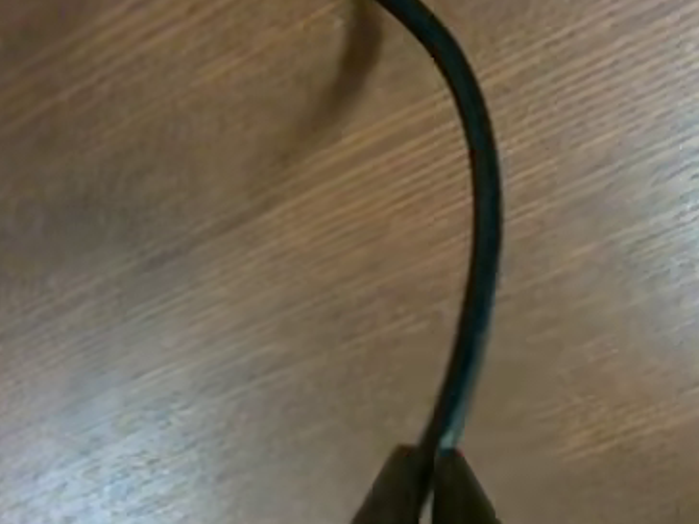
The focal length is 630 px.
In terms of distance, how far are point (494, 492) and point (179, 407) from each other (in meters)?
0.097

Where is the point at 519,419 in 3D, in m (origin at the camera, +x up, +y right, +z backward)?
(-0.046, 0.049, -0.176)

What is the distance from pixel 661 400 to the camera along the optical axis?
0.167m

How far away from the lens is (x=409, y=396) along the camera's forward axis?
0.178m

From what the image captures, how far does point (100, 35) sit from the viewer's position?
15.1 centimetres

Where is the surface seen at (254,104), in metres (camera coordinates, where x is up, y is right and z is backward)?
(0.038, -0.022, -0.152)

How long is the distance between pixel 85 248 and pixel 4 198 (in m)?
0.023

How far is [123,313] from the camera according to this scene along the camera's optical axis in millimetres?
181

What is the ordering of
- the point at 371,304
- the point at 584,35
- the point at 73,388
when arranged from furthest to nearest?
the point at 73,388
the point at 371,304
the point at 584,35

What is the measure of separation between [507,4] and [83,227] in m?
0.121

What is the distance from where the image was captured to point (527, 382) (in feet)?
0.562

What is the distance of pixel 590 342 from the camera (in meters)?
0.164

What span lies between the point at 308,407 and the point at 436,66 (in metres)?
0.102

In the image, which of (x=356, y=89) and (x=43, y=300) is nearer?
(x=356, y=89)

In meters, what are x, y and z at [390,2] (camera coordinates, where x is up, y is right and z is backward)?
(0.057, 0.009, -0.136)

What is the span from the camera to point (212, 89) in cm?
15.2

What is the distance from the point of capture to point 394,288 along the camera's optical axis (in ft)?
0.544

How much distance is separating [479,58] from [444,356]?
0.261ft

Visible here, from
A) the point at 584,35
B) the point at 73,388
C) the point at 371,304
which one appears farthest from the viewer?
the point at 73,388

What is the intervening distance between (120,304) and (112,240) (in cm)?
1.9

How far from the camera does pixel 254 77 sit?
0.491 feet

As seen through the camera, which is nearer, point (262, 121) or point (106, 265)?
point (262, 121)

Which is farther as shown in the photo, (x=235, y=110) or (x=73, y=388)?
(x=73, y=388)
